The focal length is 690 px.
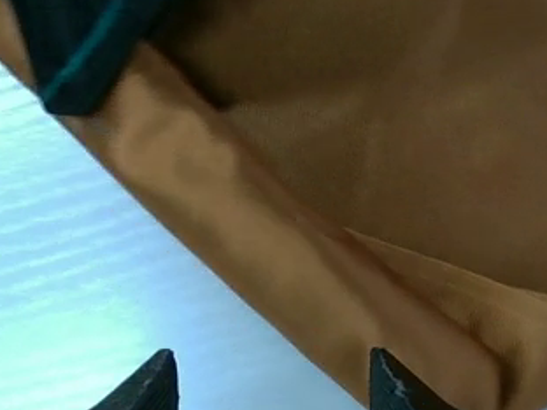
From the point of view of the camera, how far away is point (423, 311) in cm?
19.8

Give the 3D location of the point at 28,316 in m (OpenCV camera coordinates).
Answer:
(-0.073, 0.033, 0.202)

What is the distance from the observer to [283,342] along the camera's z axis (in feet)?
0.671

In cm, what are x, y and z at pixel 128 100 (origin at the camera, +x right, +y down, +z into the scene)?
(-4.0, -2.8, 19.3)

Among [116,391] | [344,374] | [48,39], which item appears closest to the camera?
[116,391]

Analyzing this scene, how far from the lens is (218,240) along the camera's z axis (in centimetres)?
19.4

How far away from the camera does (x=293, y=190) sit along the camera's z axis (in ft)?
0.679

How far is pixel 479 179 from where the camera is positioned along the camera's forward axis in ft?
0.687

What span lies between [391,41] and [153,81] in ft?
0.236

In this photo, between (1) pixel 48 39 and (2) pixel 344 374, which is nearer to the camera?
(1) pixel 48 39

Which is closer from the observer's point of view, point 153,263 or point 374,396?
point 374,396

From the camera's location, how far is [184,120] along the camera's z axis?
194mm

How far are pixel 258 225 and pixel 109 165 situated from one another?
0.046 metres

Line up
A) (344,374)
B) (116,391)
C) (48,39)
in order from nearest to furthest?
(116,391)
(48,39)
(344,374)

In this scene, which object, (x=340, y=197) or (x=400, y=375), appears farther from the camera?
(x=340, y=197)

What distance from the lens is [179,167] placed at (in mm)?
193

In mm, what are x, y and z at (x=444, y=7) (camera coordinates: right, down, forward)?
(51, -58, 211)

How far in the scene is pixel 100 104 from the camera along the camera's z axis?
0.630 feet

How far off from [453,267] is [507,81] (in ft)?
0.192

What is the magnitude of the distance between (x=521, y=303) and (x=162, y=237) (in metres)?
0.110

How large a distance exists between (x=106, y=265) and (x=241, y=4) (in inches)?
3.42

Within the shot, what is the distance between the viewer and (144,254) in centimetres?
20.5

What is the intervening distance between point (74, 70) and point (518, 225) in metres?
0.135
